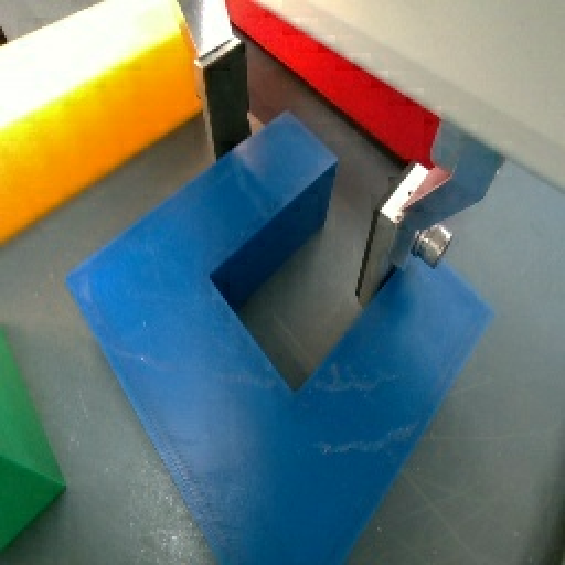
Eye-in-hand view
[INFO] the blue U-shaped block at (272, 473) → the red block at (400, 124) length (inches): 5.5
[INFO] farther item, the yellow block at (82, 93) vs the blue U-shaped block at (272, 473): yellow block
